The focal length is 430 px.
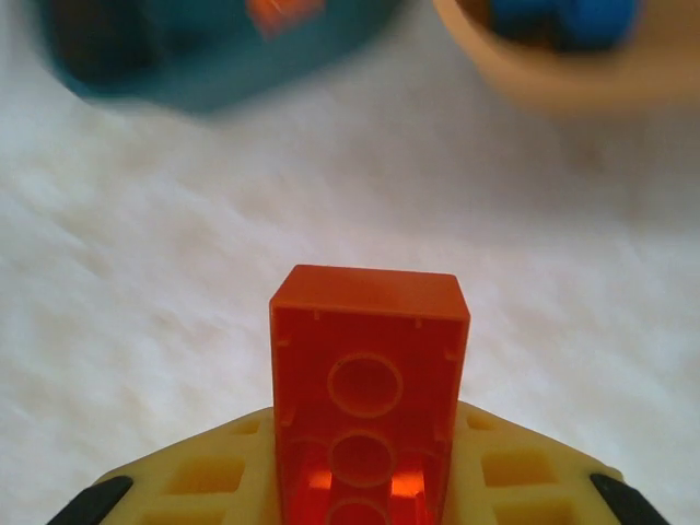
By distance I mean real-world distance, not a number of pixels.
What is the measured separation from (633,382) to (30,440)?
0.348 metres

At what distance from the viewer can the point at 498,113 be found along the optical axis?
0.185 meters

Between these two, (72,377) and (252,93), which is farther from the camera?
(72,377)

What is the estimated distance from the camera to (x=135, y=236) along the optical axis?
24.9 cm

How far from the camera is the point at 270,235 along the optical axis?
22.1 cm

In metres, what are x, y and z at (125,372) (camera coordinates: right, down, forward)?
(-0.133, 0.062, 0.253)

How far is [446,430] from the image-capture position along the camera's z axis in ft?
0.200

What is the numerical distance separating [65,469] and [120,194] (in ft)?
0.586

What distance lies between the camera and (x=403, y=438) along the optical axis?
0.062 m

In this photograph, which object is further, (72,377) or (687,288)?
(72,377)

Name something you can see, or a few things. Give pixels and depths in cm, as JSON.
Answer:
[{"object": "orange brick", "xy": [369, 372], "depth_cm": 6.0}]

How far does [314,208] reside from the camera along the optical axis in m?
0.213

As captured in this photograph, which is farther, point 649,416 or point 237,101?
point 237,101

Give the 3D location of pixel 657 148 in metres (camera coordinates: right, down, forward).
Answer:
(0.121, -0.047, 0.167)

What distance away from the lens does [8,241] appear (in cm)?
28.2

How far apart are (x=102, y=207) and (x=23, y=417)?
15.3cm

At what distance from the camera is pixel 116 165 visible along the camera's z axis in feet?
0.826

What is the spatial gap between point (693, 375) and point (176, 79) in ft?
0.747
